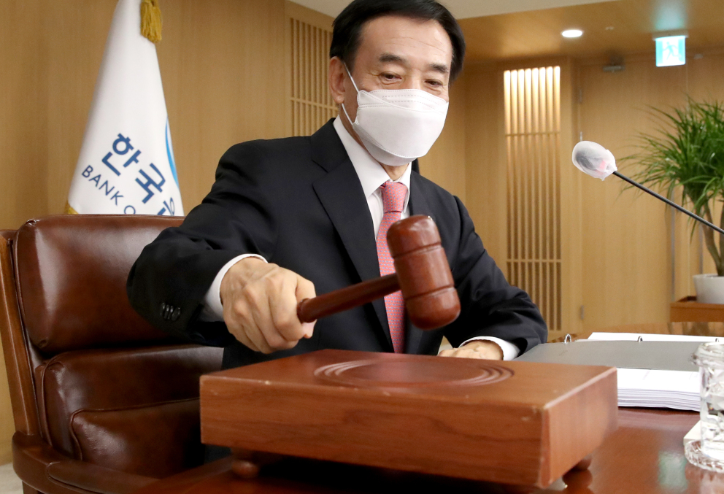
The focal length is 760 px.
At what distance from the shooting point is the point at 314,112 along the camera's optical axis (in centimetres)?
583

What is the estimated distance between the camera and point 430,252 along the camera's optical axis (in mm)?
666

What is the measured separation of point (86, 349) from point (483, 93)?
696 centimetres

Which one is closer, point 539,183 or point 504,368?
point 504,368

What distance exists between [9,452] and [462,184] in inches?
211

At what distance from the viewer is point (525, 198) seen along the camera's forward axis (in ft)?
25.3

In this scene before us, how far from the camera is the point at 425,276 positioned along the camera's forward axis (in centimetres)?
66

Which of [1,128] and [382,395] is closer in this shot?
[382,395]

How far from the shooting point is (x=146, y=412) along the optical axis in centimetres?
136

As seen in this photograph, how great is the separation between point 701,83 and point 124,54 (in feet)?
18.0

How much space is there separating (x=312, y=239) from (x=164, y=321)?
0.39 metres

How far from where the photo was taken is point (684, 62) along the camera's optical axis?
658 cm

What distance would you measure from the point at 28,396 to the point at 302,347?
1.63ft

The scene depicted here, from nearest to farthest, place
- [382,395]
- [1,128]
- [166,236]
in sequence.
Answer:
[382,395] → [166,236] → [1,128]

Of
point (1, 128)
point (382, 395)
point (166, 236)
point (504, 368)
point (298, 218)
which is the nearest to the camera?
point (382, 395)

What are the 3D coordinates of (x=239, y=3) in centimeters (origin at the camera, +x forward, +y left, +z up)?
(510, 82, 164)

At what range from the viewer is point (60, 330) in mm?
1369

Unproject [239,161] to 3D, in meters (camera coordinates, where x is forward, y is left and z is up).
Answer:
(1.42, 0.23, 0.16)

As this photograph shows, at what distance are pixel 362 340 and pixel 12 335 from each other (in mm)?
619

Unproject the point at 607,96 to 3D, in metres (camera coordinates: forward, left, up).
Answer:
(7.43, -2.43, 1.49)

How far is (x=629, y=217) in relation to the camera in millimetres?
7370

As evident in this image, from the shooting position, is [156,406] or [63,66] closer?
[156,406]

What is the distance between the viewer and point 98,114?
357 centimetres
